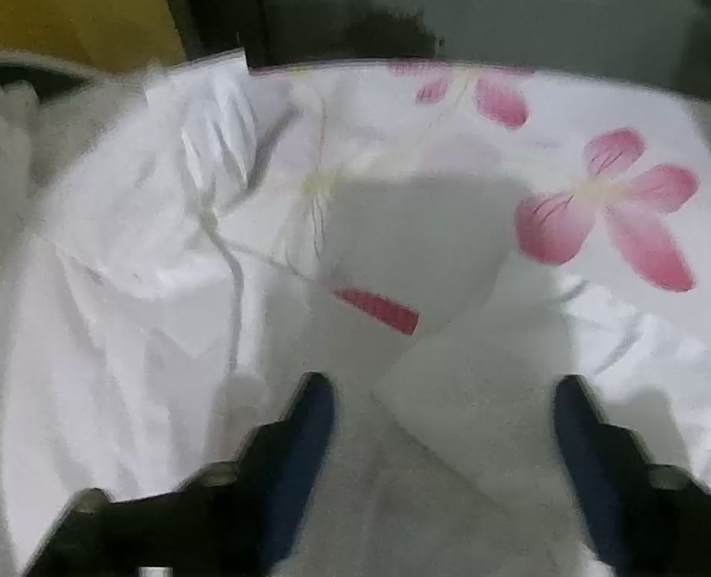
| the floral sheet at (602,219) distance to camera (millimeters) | 168 |
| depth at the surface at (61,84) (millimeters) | 289 |
